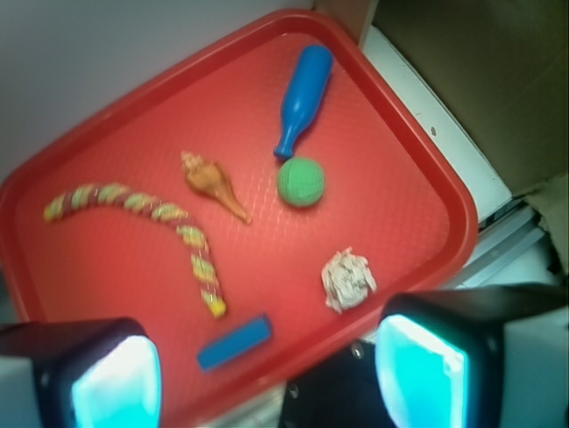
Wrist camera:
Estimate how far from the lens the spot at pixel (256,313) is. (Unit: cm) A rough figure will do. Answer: 26
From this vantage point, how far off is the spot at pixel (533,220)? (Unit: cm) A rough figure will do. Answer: 26
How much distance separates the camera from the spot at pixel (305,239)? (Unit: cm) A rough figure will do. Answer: 27
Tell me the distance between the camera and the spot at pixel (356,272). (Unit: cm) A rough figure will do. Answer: 23
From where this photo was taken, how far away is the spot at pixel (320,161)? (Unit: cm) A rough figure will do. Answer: 28
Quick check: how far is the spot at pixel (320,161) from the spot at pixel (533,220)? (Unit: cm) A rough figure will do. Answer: 21
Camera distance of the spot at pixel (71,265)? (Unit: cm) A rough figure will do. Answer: 28
